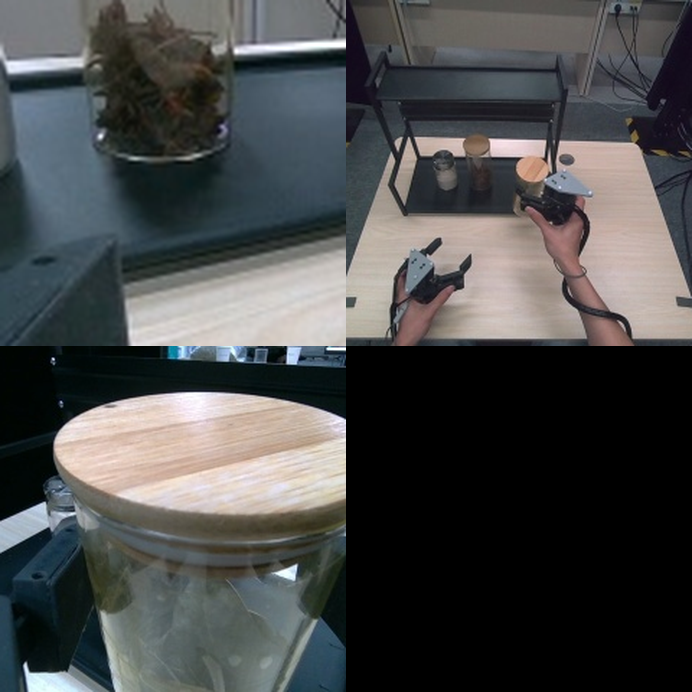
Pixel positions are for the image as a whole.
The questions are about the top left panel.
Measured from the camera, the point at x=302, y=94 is 15.7 inches away.
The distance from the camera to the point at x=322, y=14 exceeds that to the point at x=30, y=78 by 52.9 inches.
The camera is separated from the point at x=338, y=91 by 15.8 inches.
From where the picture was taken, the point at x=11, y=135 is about 12.2 inches away.
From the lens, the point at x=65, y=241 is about 10.1 inches away.
